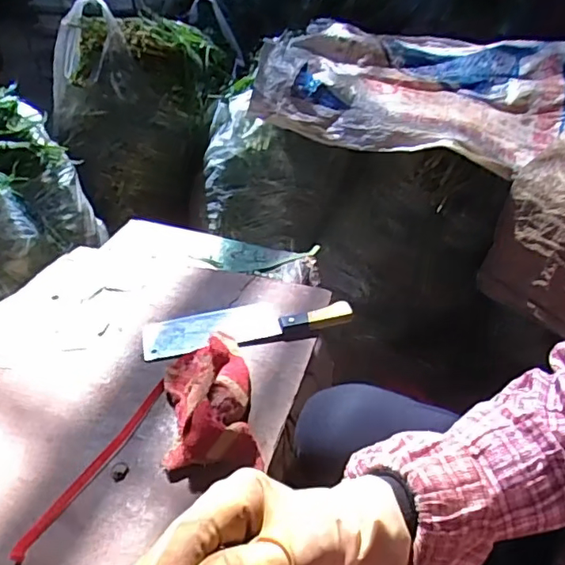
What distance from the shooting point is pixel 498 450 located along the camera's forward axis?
367 millimetres

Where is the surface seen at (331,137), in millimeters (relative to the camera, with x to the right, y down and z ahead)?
(87, -254, 960)

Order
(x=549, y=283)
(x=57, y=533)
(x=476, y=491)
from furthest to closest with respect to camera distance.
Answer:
(x=549, y=283) → (x=57, y=533) → (x=476, y=491)

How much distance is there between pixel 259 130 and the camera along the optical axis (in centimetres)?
107.0

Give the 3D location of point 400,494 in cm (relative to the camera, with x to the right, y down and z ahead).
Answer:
(7.6, 13.6, 34.3)

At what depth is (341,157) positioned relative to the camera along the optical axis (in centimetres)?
106.6

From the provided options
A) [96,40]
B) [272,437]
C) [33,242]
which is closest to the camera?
[272,437]

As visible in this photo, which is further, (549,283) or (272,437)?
(549,283)

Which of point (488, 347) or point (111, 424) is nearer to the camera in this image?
point (111, 424)

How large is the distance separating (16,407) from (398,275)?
70.5 centimetres

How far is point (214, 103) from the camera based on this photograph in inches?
50.30

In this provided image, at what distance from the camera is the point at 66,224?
1.041 metres

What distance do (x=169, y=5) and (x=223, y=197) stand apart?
1.224 meters

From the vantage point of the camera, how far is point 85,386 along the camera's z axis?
0.640 m

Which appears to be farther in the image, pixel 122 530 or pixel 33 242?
pixel 33 242

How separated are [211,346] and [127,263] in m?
0.271

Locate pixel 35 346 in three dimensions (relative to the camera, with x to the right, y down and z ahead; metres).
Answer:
(-0.312, 0.081, 0.690)

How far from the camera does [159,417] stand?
0.603 m

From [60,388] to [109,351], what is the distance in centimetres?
7.4

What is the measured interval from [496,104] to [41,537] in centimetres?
99.9

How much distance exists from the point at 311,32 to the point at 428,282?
0.628 meters

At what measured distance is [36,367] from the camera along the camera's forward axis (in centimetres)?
66.2

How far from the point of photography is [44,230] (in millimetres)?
996
